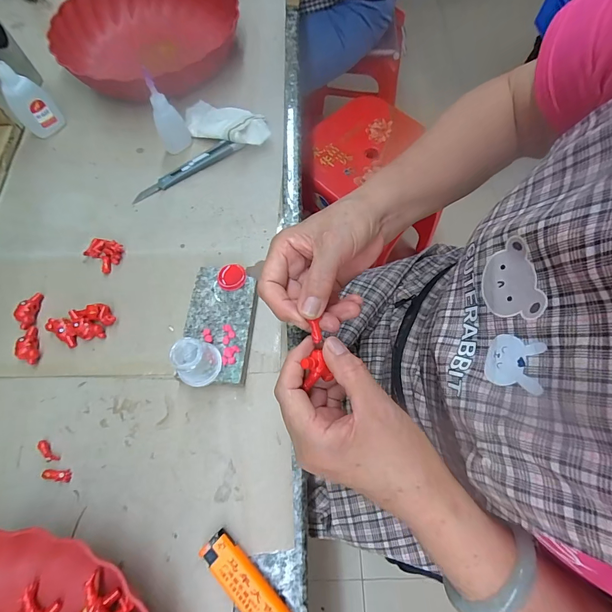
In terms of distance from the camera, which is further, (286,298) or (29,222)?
(29,222)

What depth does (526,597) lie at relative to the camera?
193mm

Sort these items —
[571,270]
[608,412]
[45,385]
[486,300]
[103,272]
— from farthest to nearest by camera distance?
[103,272]
[45,385]
[486,300]
[571,270]
[608,412]

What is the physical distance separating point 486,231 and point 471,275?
3.3 cm

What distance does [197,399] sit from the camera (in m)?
0.306

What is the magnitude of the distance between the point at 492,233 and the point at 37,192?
1.589 ft

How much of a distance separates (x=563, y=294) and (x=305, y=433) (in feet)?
0.541

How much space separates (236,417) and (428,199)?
0.259 m

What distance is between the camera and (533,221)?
200 mm

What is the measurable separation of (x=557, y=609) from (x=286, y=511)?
0.180m

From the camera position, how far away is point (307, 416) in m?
0.208

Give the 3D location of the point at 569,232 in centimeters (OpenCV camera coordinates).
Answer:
(13.7, -3.8, 17.5)

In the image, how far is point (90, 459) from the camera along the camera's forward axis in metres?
0.291

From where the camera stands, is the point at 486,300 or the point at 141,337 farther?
the point at 141,337

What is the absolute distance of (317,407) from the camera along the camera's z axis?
24.6cm

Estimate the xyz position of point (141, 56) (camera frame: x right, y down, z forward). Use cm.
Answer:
(-26.1, -39.5, 53.5)

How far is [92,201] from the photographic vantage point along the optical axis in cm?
39.5

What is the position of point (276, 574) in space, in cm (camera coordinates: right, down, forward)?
(-2.2, 20.5, 25.7)

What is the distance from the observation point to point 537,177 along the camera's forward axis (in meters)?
0.218

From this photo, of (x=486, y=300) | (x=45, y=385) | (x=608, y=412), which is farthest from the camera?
(x=45, y=385)

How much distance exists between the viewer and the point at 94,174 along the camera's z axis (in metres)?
0.411

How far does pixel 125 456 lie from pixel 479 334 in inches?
11.89

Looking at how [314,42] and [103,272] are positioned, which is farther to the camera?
[314,42]
